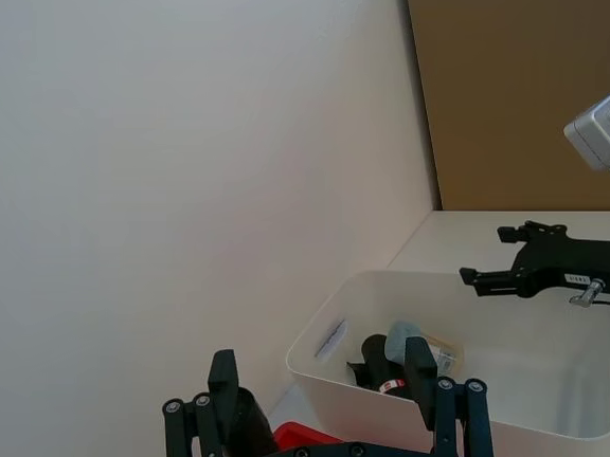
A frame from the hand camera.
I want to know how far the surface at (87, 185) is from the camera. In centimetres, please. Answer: Around 35.7 centimetres.
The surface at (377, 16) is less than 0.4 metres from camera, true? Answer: No
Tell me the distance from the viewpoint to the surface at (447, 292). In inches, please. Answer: 20.5 inches, roughly.
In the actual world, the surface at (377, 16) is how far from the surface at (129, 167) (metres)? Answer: Around 0.558 metres, point to point.
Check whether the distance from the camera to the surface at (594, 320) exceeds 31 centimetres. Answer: Yes
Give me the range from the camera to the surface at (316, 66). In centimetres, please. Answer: 60.1 centimetres.
